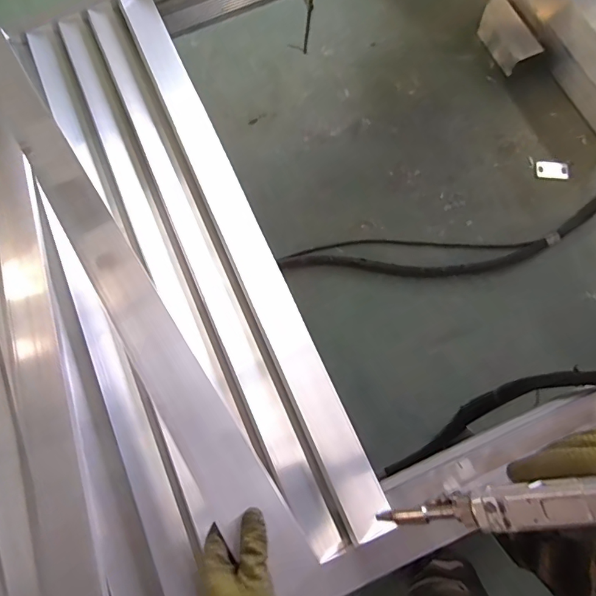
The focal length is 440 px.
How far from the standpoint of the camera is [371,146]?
1360 millimetres

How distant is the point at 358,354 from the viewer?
4.039 feet

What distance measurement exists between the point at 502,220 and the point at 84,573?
1320mm

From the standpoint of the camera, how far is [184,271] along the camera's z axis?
0.831 meters

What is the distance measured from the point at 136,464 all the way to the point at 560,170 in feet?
4.643

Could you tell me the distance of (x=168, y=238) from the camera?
836 millimetres

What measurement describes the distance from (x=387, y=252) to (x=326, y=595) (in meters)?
0.869

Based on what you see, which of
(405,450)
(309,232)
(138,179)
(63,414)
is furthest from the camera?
(309,232)

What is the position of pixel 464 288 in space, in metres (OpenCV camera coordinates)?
(0.464, -0.032, 1.272)

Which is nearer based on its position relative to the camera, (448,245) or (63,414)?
(63,414)

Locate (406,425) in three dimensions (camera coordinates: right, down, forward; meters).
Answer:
(0.277, 0.328, 1.189)

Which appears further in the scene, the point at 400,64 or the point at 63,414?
the point at 400,64

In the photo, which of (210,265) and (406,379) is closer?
(210,265)

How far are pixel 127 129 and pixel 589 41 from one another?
1.350 m

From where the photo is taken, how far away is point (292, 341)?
2.597 feet

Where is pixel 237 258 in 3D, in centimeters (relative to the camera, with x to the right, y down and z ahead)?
(-11.7, -7.6, 81.4)

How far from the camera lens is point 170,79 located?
2.960 ft

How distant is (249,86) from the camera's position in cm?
141.5

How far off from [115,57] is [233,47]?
602 millimetres

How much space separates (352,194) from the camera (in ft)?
4.380

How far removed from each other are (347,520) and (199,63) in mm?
1417

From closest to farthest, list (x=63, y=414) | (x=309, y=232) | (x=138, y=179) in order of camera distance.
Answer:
(x=63, y=414) → (x=138, y=179) → (x=309, y=232)

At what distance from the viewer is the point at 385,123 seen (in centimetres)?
138.6
